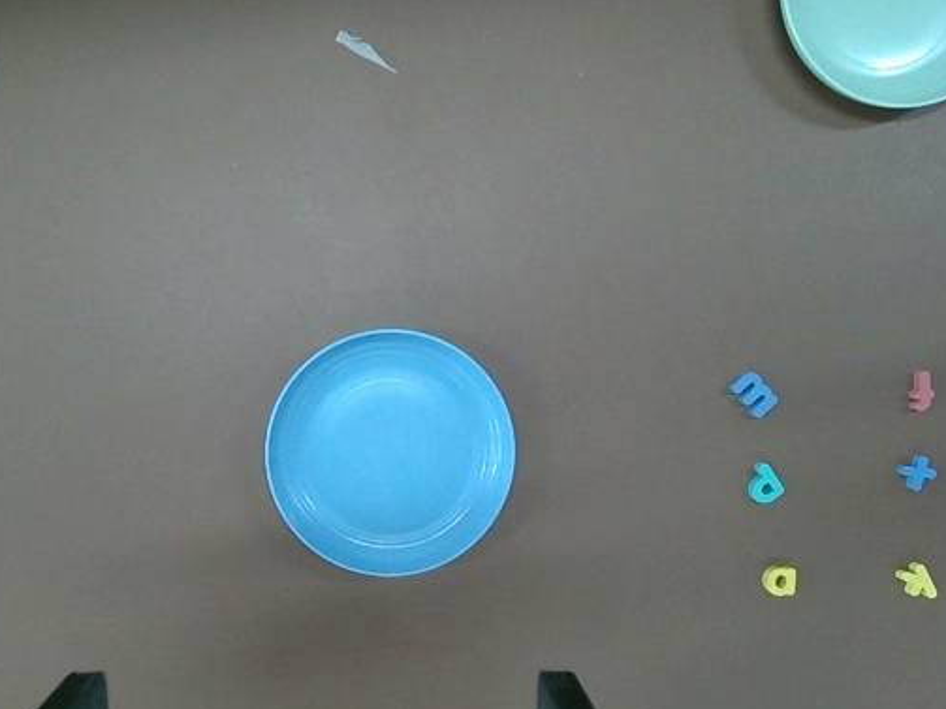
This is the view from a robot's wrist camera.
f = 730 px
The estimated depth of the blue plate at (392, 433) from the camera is fifty-nine centimetres.
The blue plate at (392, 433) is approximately twenty centimetres in width.
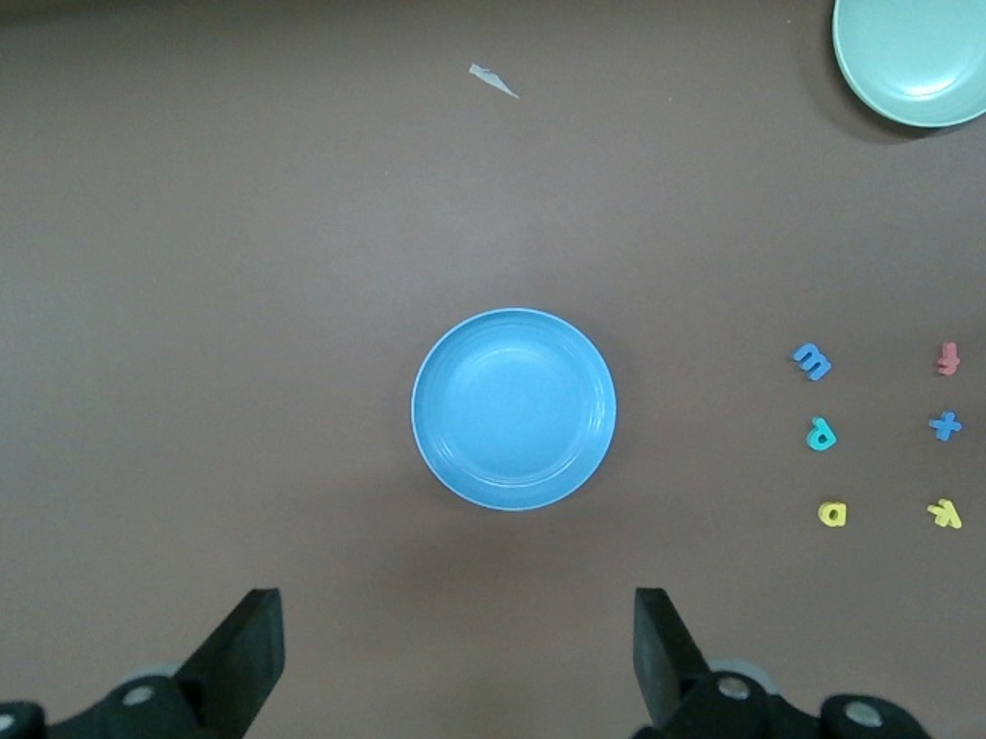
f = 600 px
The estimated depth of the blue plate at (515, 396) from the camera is fifty-nine centimetres.
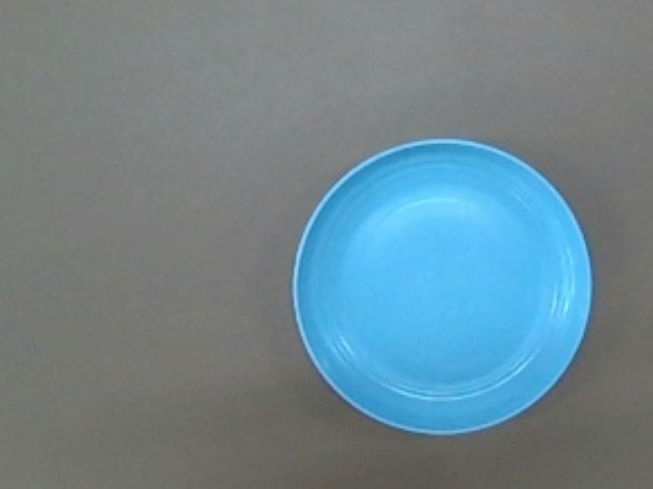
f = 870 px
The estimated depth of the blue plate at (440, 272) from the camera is fifty-nine centimetres.
